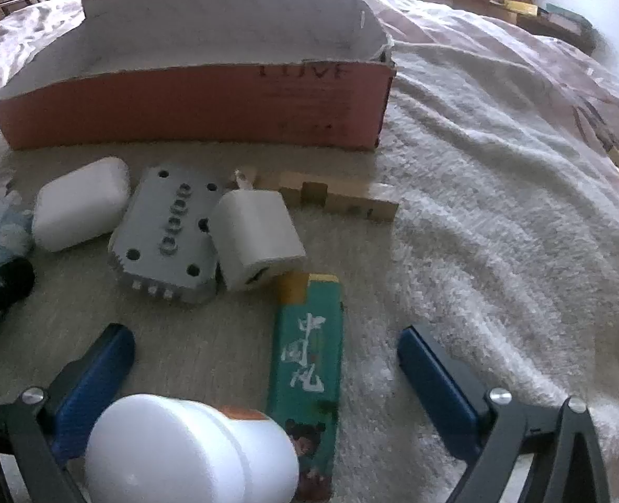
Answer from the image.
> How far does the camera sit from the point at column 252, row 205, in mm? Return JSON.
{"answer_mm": 111}
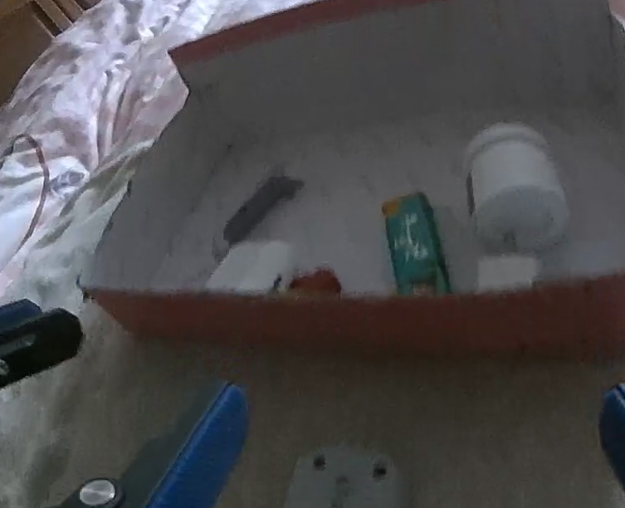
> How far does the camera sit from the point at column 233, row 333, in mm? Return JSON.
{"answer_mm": 233}
